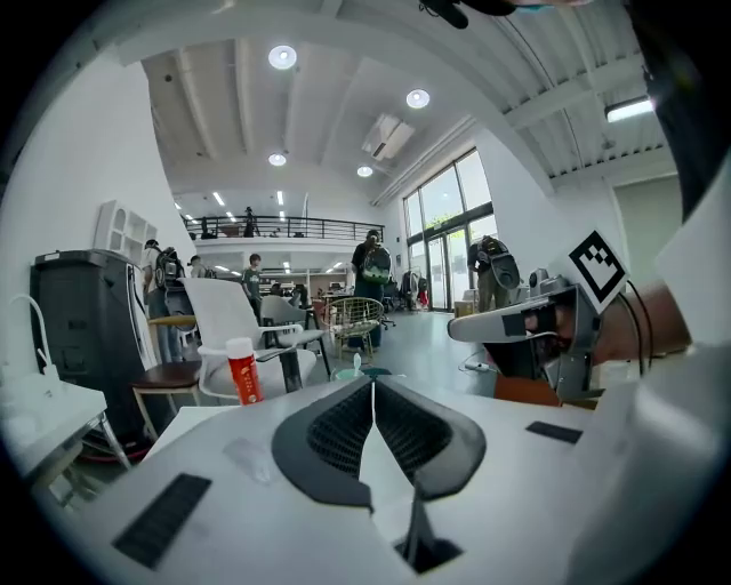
Seen from the camera, the surface at [495, 273] lies at a depth of 5.6 feet.
Of the pair the surface at [379, 210] and the surface at [234, 192], the one farther out is the surface at [379, 210].
As the crow flies, the surface at [465, 247] to the surface at [482, 233] is 2.0 feet.
The depth of the surface at [350, 154] is 16.2 feet.
distance from the surface at [379, 210] to the surface at [234, 192] is roughly 17.7 feet
